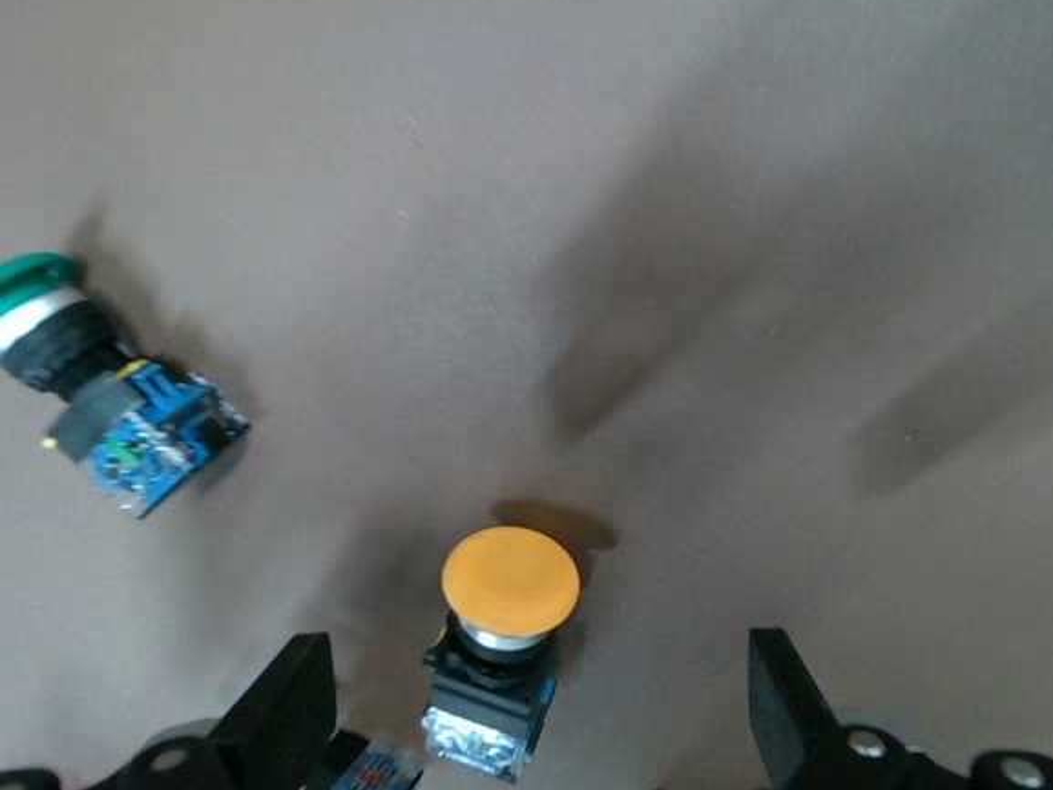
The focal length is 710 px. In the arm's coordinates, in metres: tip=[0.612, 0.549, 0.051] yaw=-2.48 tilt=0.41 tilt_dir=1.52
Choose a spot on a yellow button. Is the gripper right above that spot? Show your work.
Yellow button: pixel (508, 579)
Going straight down, the gripper lands at: (598, 518)
Error right in the image ~ -0.020 m
Error up in the image ~ -0.009 m
Image right, in the arm's axes = (cos(yaw), sin(yaw)) = (cos(-2.48), sin(-2.48)) = (-0.789, -0.614)
Image up, in the arm's axes = (-sin(yaw), cos(yaw)) = (0.614, -0.789)
Move = error right * image right + error up * image up = -0.020 * (-0.789, -0.614) + (-0.009) * (0.614, -0.789) = (0.010, 0.019) m
New position = tip + move = (0.612, 0.549) + (0.010, 0.019) = (0.622, 0.568) m
Distance to move = sqrt(0.010**2 + 0.019**2) = 0.021 m
Lined up (within 0.02 m)? 0.021 >= 0.02, so no
